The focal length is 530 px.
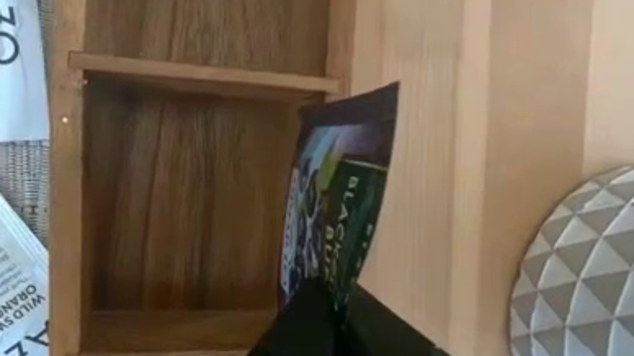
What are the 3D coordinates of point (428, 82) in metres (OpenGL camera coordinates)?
(0.042, 0.036, -0.211)

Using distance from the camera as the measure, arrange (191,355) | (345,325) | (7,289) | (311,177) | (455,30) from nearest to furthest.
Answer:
(345,325) → (311,177) → (191,355) → (7,289) → (455,30)

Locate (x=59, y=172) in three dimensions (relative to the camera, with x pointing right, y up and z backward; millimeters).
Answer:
(-63, 2, -126)

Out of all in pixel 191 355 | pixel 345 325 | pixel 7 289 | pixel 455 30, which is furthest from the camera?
pixel 455 30

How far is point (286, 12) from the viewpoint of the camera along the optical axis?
18.7 centimetres

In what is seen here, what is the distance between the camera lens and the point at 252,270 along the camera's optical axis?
185 mm

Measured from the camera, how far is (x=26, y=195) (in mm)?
166

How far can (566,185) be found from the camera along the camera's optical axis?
23.3cm

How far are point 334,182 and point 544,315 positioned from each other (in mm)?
141

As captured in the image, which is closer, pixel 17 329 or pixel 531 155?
pixel 17 329

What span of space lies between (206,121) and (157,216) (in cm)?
3.6

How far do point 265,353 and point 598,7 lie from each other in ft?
0.73

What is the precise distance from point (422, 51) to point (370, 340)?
0.15 metres

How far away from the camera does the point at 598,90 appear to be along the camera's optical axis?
0.771 ft

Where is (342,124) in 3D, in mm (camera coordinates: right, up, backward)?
(5, 10, -106)

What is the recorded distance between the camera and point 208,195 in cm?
18.0

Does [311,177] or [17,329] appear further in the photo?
[17,329]

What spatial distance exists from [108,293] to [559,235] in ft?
0.56

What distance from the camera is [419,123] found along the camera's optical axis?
21.0cm

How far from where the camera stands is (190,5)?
178 millimetres

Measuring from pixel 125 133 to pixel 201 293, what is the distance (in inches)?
2.35

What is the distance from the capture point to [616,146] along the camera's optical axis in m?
0.24

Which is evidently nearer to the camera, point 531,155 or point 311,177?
point 311,177
